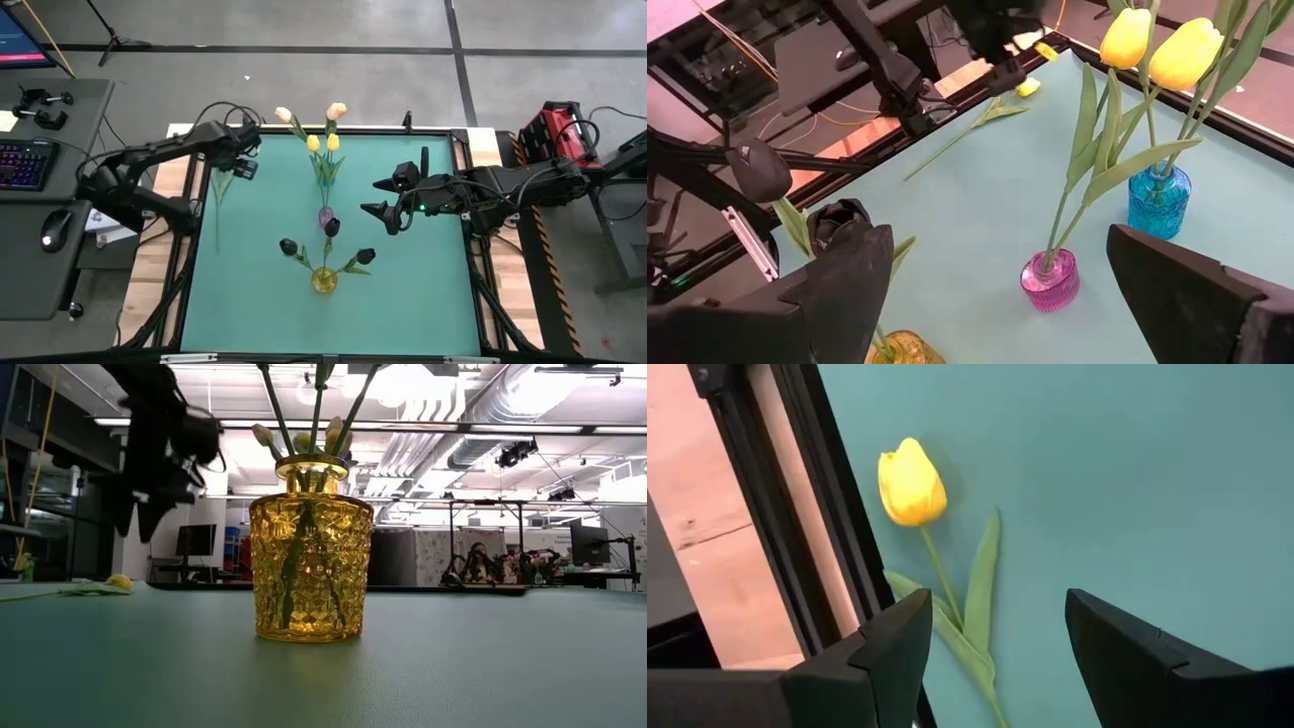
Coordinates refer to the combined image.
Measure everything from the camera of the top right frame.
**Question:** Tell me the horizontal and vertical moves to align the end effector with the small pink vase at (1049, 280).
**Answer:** right: 6.8cm and down: 16.9cm

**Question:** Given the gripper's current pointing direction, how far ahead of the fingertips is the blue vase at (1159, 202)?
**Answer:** 23.9cm

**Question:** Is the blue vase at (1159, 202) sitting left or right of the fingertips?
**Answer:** right

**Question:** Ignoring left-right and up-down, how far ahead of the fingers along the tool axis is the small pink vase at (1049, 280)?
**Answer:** 20.0cm

